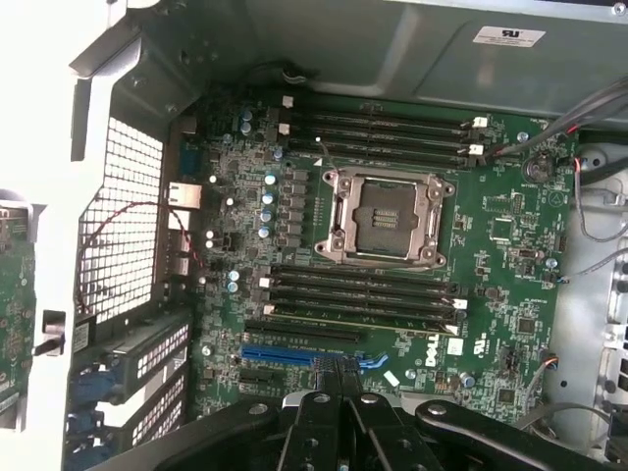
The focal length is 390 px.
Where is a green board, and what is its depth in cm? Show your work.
Location: (504, 220)
Edge pixels: (203, 254), (561, 260)
Apparent size = sqrt((561 - 203)**2 + (260 - 254)**2) = 358 px
Real size ~ 28.2 cm
Distance = focal length * real size / apparent size = 390 * 28.2 / 358 = 30.7 cm
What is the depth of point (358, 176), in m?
0.298
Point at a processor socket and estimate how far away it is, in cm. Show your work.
Location: (385, 218)
Edge pixels: (331, 213), (438, 224)
Apparent size = sqrt((438 - 331)**2 + (224 - 213)**2) = 108 px
Real size ~ 8.3 cm
Distance = focal length * real size / apparent size = 390 * 8.3 / 108 = 30.0 cm
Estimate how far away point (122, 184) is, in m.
0.220
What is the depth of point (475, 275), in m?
0.304
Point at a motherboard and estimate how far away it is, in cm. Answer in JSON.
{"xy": [360, 233], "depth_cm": 30.2}
